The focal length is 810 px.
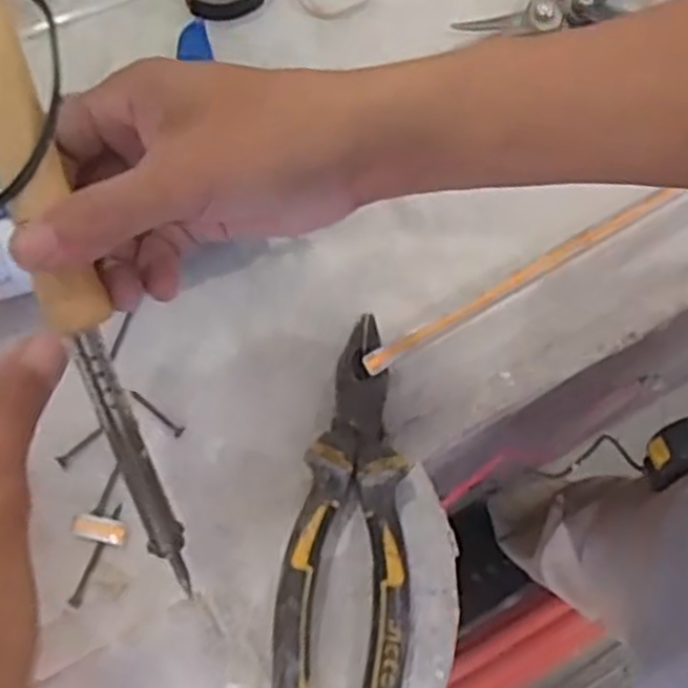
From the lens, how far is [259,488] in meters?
0.416

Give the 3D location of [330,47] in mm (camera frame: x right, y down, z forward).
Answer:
(-9, -190, 500)

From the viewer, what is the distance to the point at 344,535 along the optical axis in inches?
16.15

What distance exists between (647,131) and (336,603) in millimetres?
256

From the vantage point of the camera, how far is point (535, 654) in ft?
3.427

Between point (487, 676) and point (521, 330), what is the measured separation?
71.0 centimetres

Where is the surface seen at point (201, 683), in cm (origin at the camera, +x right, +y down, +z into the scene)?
(-6.4, 15.0, 39.3)

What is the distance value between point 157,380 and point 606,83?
0.269 meters

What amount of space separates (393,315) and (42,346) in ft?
0.792

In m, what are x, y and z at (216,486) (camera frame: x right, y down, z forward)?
(-0.062, 0.068, 0.417)

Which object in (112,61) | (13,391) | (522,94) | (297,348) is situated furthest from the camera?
(112,61)

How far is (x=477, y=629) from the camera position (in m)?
1.069

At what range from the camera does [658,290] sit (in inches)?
17.89

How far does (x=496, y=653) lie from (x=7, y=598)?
3.095 feet

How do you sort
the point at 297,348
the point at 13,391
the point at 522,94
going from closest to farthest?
the point at 13,391
the point at 522,94
the point at 297,348

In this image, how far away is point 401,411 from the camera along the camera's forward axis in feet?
1.427

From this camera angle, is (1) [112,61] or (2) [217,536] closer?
(2) [217,536]

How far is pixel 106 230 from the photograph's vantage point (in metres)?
0.259

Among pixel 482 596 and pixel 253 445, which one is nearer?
pixel 253 445

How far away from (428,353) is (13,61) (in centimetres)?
25.6

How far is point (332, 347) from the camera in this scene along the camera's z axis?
442 millimetres

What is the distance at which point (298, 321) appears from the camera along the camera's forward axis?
446 millimetres

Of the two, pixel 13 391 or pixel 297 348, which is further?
pixel 297 348
